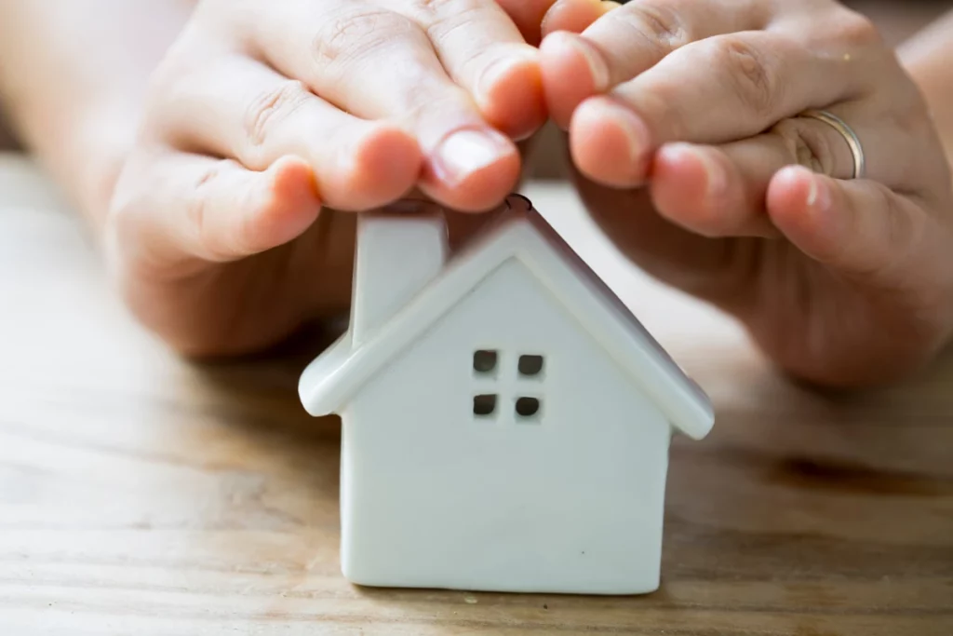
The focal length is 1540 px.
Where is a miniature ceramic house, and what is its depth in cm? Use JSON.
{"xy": [497, 413], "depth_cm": 30.3}
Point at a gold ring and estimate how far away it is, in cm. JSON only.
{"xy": [846, 137], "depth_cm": 33.4}
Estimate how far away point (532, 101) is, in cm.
29.0
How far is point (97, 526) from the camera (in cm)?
32.8
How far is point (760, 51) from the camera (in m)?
0.323
